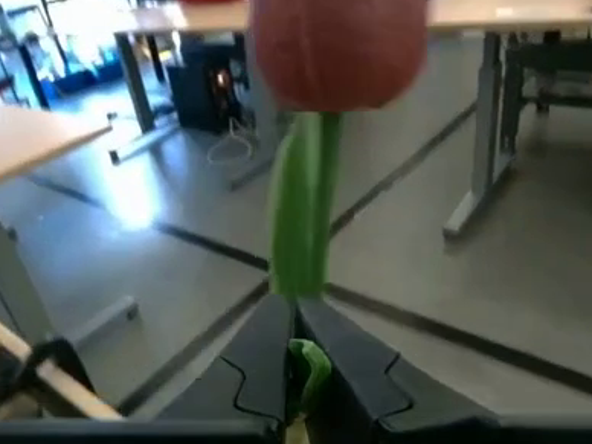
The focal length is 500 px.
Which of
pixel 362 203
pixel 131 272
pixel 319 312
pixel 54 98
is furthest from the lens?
pixel 54 98

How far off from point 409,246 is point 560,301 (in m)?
0.59

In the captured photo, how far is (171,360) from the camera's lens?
1.71 m

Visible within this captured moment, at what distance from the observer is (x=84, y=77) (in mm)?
4556

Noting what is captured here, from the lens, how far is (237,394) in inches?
2.48

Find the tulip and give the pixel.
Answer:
(336, 34)

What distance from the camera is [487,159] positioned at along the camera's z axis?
2.19 metres

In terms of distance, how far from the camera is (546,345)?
62.85 inches

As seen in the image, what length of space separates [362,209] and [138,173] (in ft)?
5.07

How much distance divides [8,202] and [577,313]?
313.6 centimetres

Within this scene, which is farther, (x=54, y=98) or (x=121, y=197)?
(x=54, y=98)

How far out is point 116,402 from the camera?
1.58 metres

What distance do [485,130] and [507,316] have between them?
806mm

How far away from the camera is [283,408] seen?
61mm

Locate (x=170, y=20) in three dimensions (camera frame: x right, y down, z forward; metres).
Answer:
(-0.690, -1.100, 2.685)

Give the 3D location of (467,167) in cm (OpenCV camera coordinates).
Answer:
(87.7, -28.2, 264.4)

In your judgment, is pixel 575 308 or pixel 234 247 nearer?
pixel 575 308

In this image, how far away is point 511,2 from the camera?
1825mm
